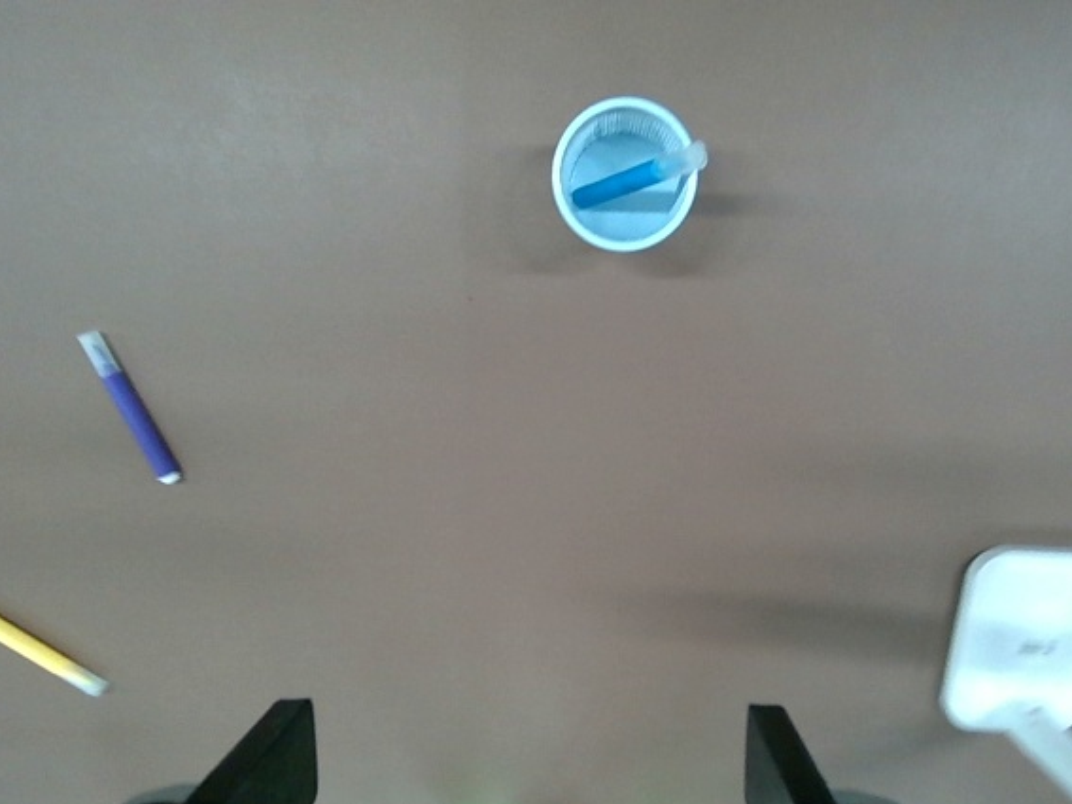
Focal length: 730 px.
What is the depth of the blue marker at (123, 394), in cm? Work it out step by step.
Real size ~ 13.5 cm
Opposite edges: (88, 332), (174, 483)
Size in the image = sqrt((174 - 88)**2 + (483 - 332)**2) = 174 px
Distance = focal length * real size / size in the image = 730 * 13.5 / 174 = 56.6 cm
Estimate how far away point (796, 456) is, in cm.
59.7
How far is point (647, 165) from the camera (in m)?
0.463
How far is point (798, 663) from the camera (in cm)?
64.8
